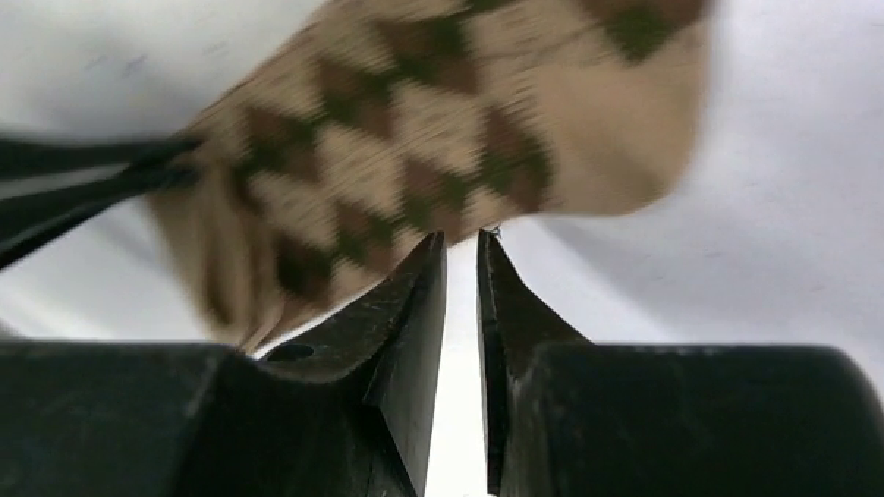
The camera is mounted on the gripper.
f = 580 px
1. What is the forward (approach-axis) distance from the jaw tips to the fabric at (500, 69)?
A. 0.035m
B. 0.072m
A.
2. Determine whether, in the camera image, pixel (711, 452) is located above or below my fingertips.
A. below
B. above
A.
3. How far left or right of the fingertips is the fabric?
right 0.010m
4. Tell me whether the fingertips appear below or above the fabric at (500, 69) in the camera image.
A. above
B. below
B.
